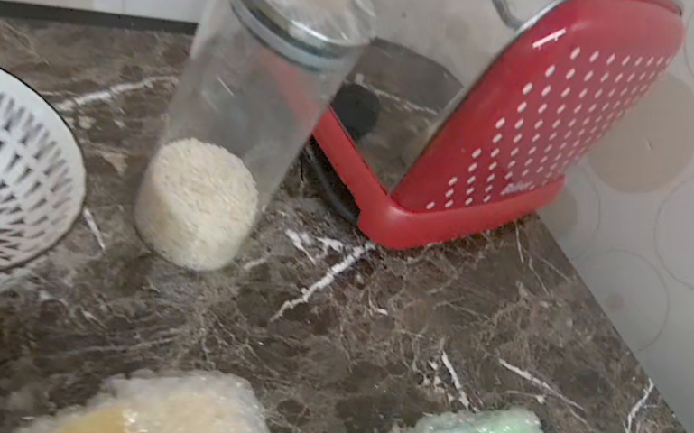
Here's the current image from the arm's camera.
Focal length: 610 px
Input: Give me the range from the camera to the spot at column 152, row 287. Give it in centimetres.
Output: ~32.1 cm.
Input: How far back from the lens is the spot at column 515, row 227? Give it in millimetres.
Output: ~565 mm.
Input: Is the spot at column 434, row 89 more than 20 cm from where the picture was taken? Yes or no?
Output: Yes.
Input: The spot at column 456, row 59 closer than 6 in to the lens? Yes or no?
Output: No.
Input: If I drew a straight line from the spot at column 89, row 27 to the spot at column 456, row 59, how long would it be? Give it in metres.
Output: ~0.239 m.
